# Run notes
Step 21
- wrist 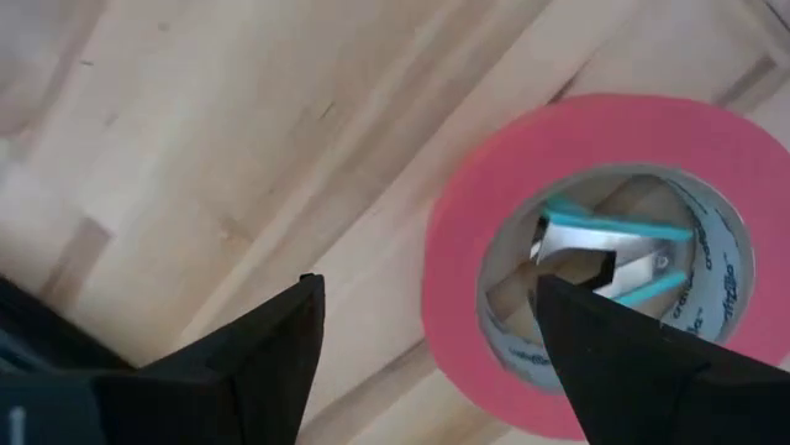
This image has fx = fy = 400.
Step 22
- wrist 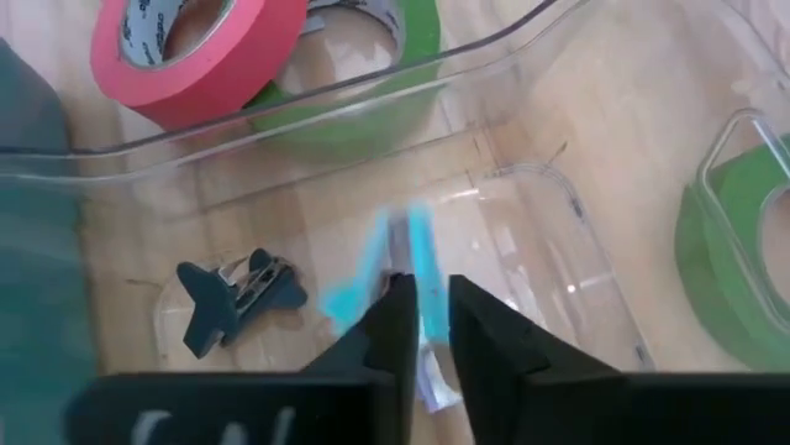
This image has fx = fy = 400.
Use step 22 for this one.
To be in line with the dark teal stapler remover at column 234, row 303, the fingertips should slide seven centimetres left.
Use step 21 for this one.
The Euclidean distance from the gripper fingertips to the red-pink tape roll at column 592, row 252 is six centimetres.
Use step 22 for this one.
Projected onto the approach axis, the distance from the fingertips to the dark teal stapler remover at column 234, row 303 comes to four centimetres.
